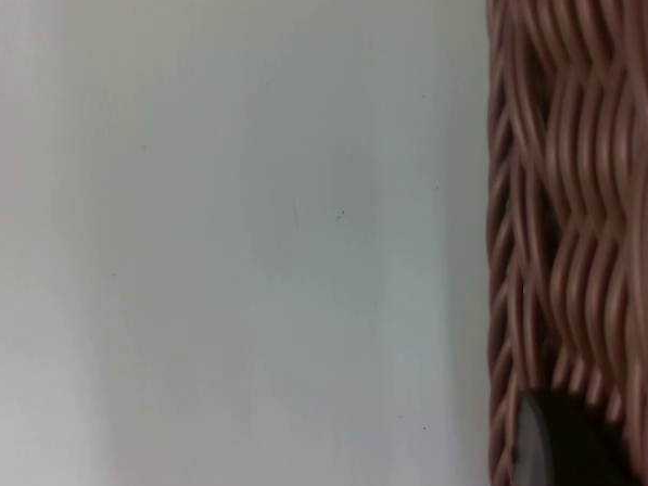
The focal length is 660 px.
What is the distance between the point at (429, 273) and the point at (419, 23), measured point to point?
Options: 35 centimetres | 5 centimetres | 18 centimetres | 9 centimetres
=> 9 centimetres
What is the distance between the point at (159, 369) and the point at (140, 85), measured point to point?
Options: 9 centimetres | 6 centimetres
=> 9 centimetres
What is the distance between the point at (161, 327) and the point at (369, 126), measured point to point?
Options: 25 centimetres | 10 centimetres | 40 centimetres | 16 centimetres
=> 10 centimetres
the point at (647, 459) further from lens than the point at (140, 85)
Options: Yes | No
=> No
